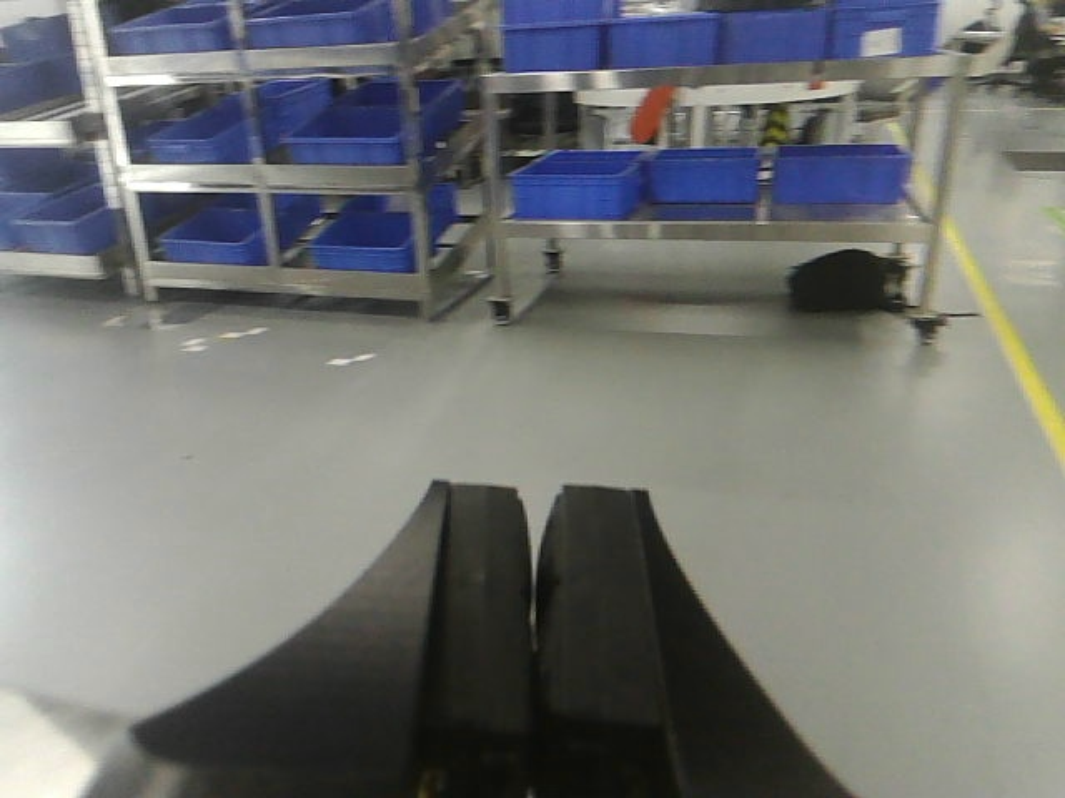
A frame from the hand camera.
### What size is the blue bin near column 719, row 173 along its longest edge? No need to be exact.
approximately 0.4 m

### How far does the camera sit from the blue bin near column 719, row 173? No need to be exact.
approximately 3.0 m

